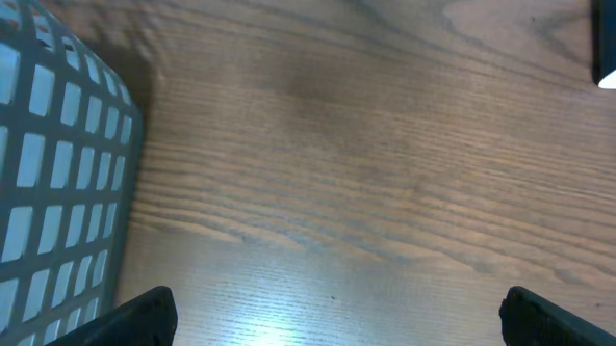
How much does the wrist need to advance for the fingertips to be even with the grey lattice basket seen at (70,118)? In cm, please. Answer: Approximately 11.5 centimeters.
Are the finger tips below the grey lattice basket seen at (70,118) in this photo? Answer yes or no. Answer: Yes.
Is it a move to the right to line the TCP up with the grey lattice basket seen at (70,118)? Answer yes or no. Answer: no
